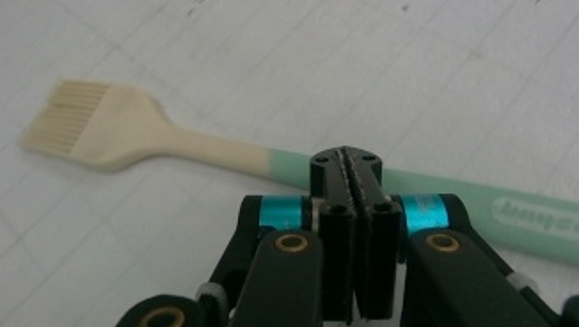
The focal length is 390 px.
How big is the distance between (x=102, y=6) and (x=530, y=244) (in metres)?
0.188

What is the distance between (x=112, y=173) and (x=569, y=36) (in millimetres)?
157

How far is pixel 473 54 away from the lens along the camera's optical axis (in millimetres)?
125

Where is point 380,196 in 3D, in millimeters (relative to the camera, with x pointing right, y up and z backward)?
(19, -7, -78)

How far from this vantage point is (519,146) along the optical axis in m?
0.109

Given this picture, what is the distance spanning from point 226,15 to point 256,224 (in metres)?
0.105

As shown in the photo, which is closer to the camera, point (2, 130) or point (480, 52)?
point (480, 52)

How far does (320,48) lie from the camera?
5.46 inches

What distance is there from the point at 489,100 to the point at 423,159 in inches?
1.13

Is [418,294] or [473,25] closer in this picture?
[418,294]

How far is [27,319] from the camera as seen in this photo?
0.382 ft

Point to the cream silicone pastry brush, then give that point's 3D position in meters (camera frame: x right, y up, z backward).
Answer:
(192, 144), at (-0.032, 0.006, -0.131)

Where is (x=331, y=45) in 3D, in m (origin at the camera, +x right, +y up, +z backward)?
(0.015, 0.042, -0.139)

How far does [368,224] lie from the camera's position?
0.074 meters

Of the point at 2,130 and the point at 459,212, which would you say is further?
the point at 2,130

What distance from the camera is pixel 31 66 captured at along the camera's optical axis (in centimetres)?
16.6

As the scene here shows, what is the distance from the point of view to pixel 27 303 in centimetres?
11.9

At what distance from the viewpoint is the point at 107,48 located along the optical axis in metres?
0.162
